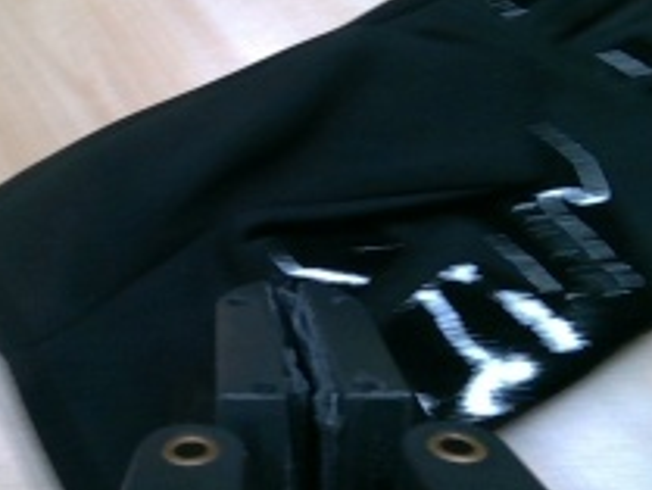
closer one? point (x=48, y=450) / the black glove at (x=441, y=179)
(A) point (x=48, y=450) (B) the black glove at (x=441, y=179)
(A) point (x=48, y=450)
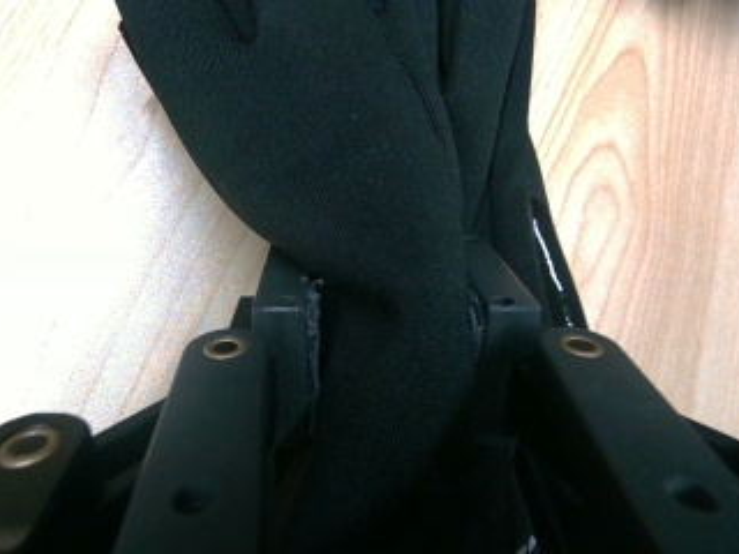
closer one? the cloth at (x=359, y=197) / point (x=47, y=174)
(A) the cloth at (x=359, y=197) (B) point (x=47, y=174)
(A) the cloth at (x=359, y=197)
